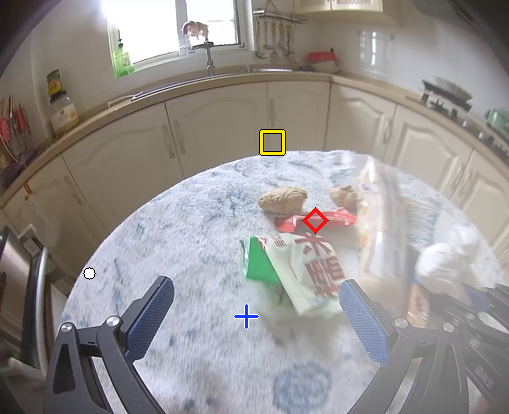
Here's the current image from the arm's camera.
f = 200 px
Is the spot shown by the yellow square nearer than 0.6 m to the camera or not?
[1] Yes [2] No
2
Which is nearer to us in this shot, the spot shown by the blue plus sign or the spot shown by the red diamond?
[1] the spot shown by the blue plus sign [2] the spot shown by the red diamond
1
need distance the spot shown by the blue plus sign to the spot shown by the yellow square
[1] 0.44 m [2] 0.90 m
2
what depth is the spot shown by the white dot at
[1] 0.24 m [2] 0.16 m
2
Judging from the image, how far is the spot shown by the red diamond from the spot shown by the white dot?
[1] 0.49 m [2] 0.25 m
2
